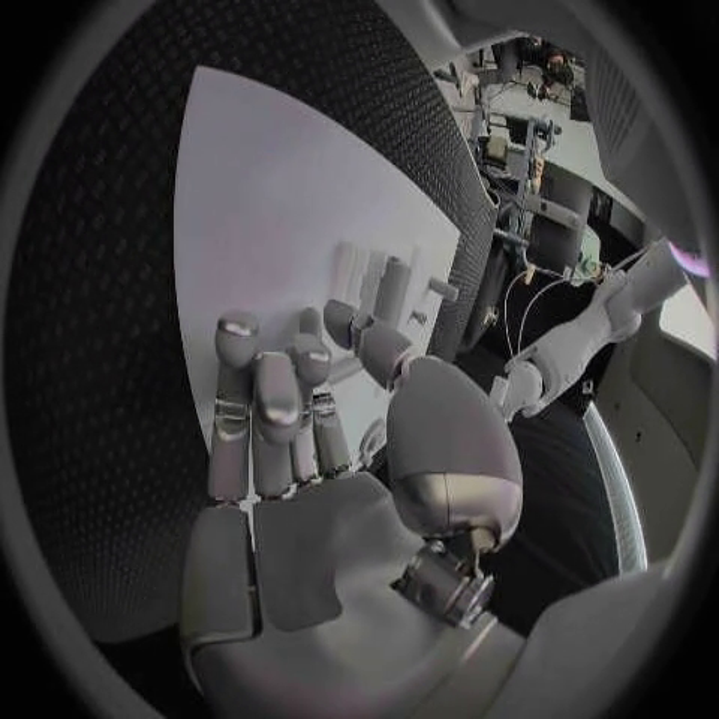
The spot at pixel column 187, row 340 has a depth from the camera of 0.09 m.
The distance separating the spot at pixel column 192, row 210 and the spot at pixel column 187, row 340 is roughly 0.06 m.
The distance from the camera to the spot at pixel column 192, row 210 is 0.07 m.
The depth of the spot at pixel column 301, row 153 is 0.09 m.
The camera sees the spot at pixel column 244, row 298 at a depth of 0.11 m.
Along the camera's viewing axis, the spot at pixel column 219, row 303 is 0.10 m out.
